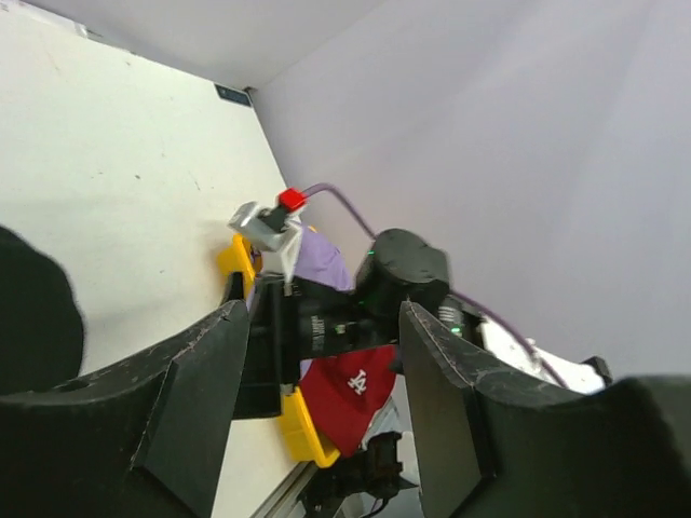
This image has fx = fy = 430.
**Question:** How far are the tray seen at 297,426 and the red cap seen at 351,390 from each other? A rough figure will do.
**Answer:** 11cm

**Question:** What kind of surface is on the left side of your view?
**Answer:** A white tabletop

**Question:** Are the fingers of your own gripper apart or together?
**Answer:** Apart, so it's open

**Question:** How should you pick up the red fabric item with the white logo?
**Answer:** Pinch its edge gently

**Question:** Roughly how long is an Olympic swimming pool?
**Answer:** 50 metres

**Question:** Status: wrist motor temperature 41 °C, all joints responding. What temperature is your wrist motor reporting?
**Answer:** The wrist motor is reporting 41 °C.

